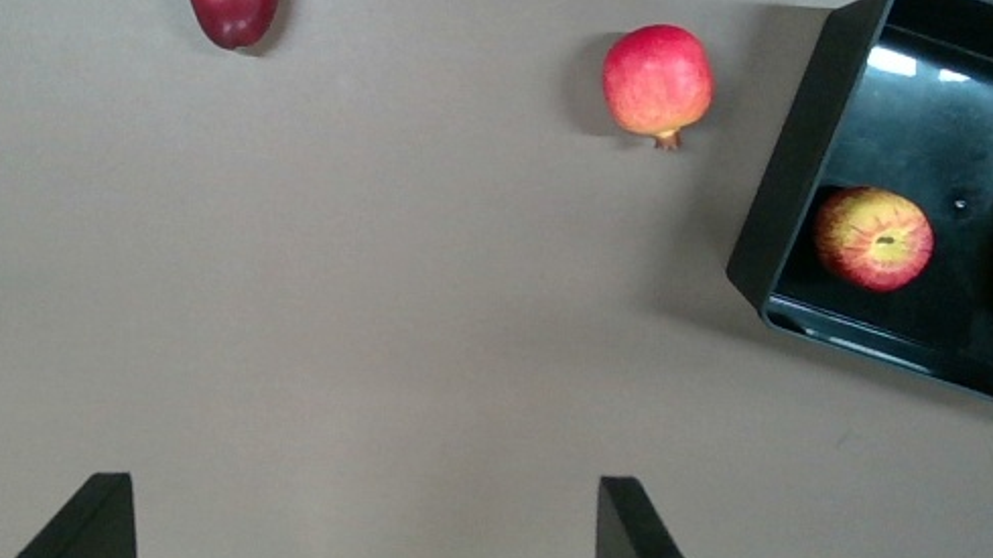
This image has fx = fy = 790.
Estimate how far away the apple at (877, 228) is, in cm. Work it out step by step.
Physical size ≈ 6.8 cm
Edges: (851, 282), (895, 195)
Apparent size = √((895 - 851)² + (282 - 195)²) = 97 px
Distance from the camera = focal length × physical size / apparent size = 790 × 6.8 / 97 = 55.4 cm
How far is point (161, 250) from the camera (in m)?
0.64
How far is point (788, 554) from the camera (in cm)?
66.0
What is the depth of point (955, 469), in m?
0.64
